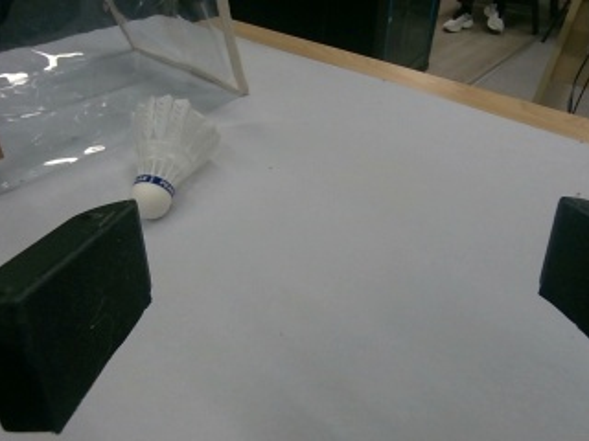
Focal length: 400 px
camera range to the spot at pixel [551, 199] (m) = 0.28
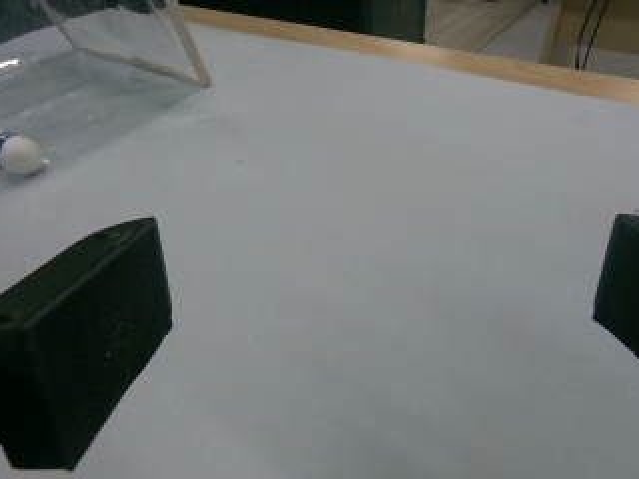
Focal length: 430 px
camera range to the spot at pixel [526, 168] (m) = 0.27
